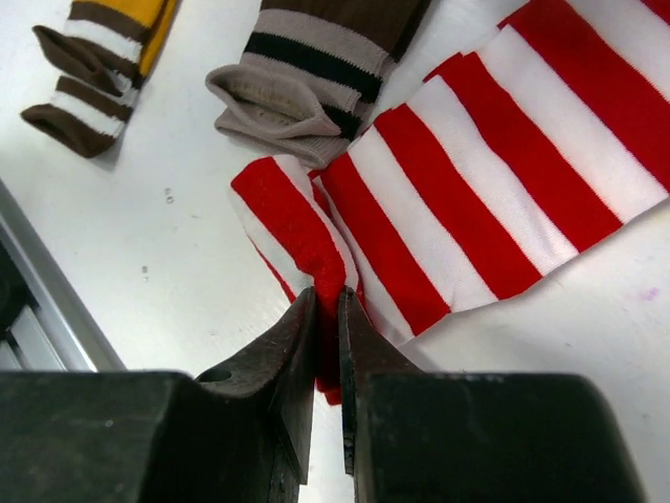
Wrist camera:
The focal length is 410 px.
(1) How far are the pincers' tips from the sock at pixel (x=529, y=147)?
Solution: 9 centimeters.
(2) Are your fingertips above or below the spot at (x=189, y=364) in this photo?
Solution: Above.
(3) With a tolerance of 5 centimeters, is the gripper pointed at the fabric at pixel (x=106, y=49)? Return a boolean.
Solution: False
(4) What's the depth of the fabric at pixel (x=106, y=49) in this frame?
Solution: 23 centimeters.
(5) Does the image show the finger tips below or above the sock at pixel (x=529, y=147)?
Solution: Below.
